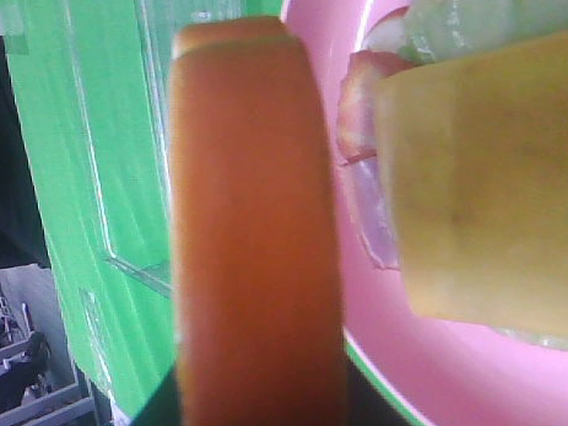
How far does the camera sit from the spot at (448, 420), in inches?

8.3 inches

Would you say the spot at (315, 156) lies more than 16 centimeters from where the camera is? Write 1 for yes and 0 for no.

0

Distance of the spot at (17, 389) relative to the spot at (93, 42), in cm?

316.2 centimeters

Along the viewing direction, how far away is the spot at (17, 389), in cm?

314.8 centimeters

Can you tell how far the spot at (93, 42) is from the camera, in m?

0.443 meters

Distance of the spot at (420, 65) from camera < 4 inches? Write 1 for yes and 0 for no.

0

